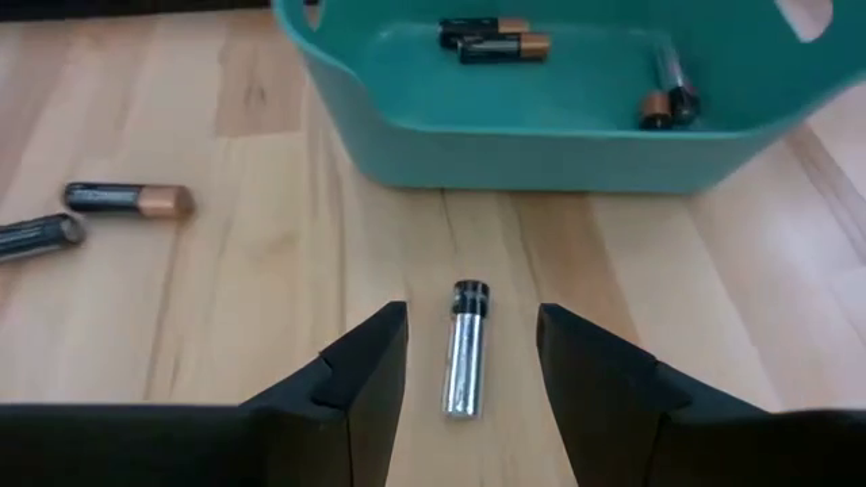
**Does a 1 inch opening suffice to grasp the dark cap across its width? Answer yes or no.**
yes

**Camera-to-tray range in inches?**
about 6.1 inches

